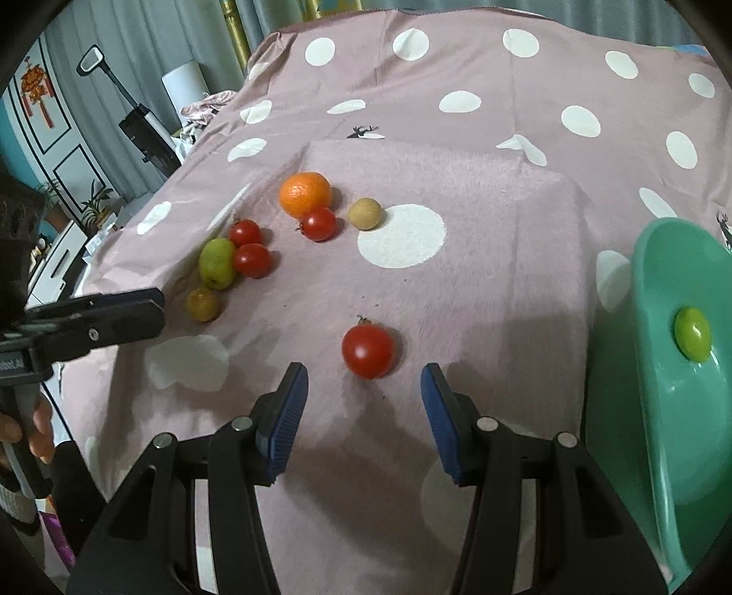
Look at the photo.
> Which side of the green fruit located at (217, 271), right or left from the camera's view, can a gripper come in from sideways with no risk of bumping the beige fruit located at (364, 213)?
left
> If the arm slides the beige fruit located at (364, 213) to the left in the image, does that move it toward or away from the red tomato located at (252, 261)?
toward
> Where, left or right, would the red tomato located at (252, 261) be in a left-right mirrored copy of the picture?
right
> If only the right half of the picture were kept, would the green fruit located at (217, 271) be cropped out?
yes
